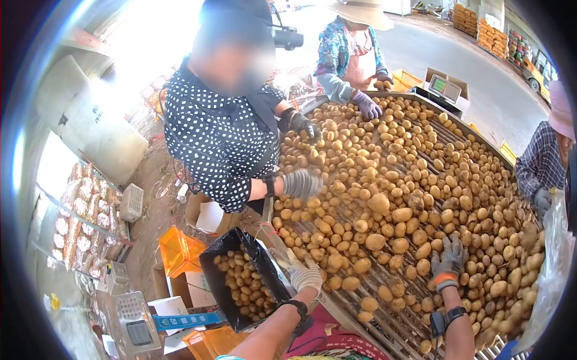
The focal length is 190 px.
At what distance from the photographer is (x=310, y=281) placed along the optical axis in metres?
0.46

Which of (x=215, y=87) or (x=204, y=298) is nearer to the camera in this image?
(x=215, y=87)

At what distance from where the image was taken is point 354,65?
0.72m

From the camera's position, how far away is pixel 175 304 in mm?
932

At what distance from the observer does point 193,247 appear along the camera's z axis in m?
1.20

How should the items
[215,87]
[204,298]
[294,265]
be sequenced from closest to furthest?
[215,87]
[294,265]
[204,298]

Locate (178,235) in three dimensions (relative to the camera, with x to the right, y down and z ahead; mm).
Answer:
(-755, 278, 955)

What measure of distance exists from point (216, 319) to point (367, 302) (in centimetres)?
88.8

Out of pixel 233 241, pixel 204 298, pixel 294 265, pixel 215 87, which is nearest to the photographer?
pixel 215 87

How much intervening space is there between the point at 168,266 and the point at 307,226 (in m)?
0.95

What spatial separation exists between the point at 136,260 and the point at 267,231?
2.69 metres

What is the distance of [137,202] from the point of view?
206.9 centimetres

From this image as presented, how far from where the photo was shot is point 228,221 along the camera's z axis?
141.3 centimetres

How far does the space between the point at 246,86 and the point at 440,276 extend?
2.438 ft

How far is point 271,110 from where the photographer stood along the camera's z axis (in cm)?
50.6

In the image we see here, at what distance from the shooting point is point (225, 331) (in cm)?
96.8

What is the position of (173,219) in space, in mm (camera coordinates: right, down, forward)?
(-1487, 337, 1810)

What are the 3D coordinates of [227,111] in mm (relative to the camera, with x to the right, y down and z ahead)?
(-177, -199, 406)

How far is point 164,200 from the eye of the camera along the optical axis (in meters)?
2.04

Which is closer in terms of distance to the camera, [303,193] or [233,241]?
[303,193]

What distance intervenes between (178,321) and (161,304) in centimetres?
53.6

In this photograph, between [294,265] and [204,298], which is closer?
[294,265]

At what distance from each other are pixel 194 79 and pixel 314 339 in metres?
0.74
